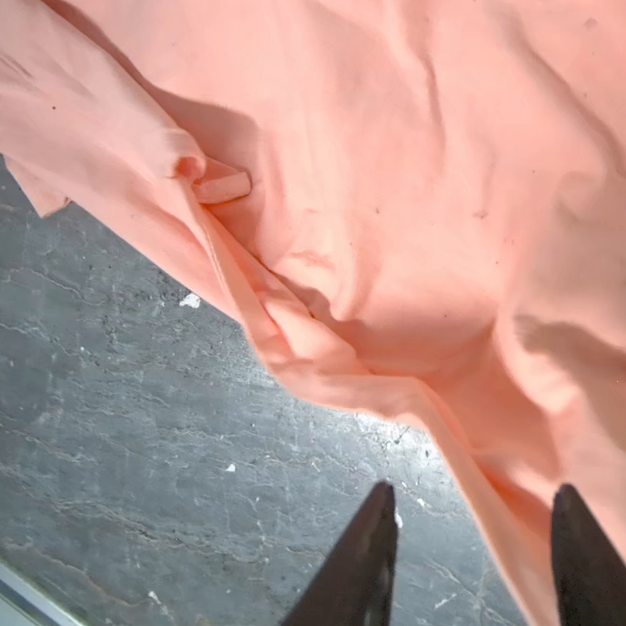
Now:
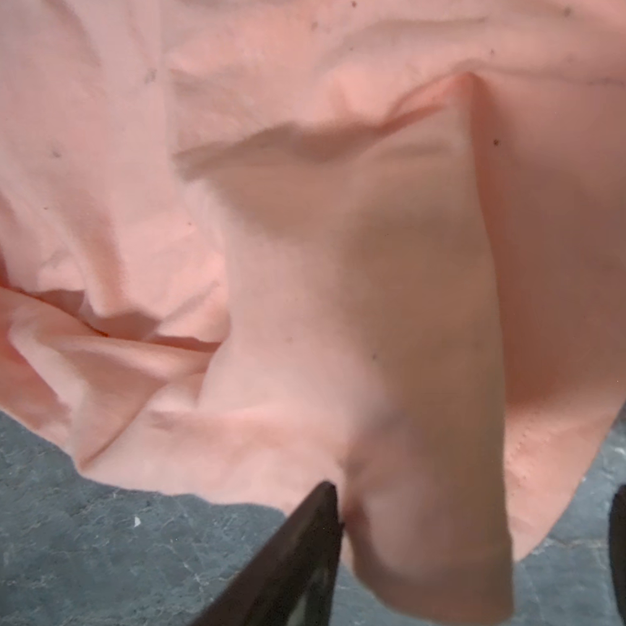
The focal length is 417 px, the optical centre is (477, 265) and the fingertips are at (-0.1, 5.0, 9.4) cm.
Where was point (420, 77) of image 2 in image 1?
out of view
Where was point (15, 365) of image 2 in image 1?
[267, 320]
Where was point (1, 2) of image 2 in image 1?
[401, 90]
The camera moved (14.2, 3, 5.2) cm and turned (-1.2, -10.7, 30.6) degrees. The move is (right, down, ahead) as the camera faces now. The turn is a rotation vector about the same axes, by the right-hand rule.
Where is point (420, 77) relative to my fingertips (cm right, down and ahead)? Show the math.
Match in image 1: out of view, so can't triangulate
Estimated depth ≈ 11.0 cm
Right of the camera ≈ -1.5 cm
Down from the camera ≈ -4.7 cm
From the fingertips = (right, down, depth) − fingertips = (-1.5, -4.7, 11.0) − (-0.1, 5.0, 9.4) = (-1.4, -9.7, 1.6) cm
Is that point where the fingertips would close? no
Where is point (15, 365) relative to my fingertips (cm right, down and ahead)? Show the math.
Match in image 1: (267, 320)
Lens distortion: small
With the camera's turn undone = (267, 320) rotated by (1.2, 10.7, -30.6) degrees = (404, 381)
Parallax in x = 404 − 15 = 389 px
Pixels from centre = 404 − 477 = -73 px
Depth = (focal length × move right − pixels from centre × move ahead) ÷ parallax = (417 × 14.2 − (-73) × 5.2) ÷ 389 = (5921.4 − (-379.6)) ÷ 389 = 6301 ÷ 389 = 16.2 cm
Right of the camera ≈ -18.0 cm
Down from the camera ≈ 3.7 cm
From the fingertips = (right, down, depth) − fingertips = (-18.0, 3.7, 16.2) − (-0.1, 5.0, 9.4) = (-17.9, -1.3, 6.8) cm
Is that point where the fingertips would close? no
